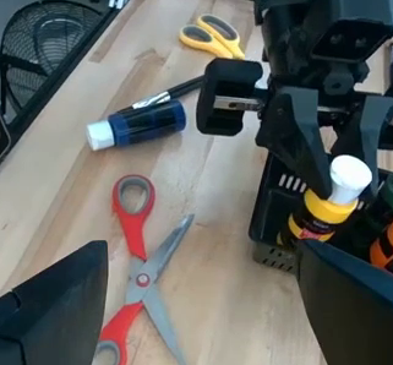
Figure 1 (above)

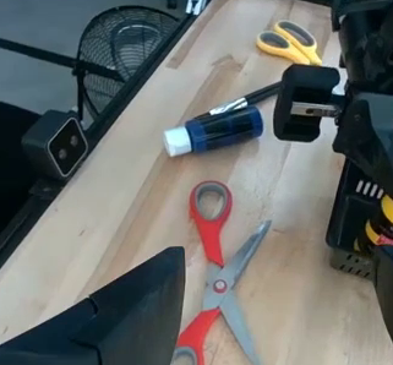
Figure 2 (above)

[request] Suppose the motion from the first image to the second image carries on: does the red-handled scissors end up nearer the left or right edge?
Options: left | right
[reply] right
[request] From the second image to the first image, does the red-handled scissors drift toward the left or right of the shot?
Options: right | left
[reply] left
